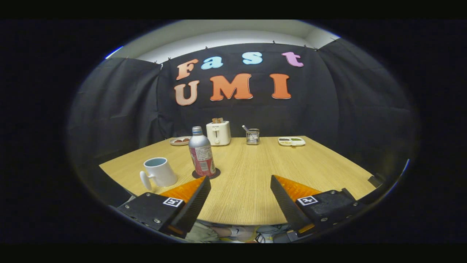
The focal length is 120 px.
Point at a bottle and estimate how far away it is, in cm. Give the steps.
Position in the image: (200, 153)
Edge pixels: (190, 154), (211, 150)
Size in the image = sqrt((211 - 190)^2 + (154 - 150)^2) = 21 px
Real size: about 6.1 cm
Depth = focal length * real size / size in the image = 120 * 6.1 / 21 = 34.9 cm
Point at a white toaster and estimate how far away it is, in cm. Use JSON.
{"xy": [218, 133], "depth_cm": 72.2}
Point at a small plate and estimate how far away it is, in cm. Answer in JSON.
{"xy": [180, 140], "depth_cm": 83.1}
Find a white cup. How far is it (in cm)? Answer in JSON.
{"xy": [159, 172], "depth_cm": 26.6}
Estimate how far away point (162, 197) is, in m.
0.07
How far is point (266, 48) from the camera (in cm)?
78.1
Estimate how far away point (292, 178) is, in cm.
30.4
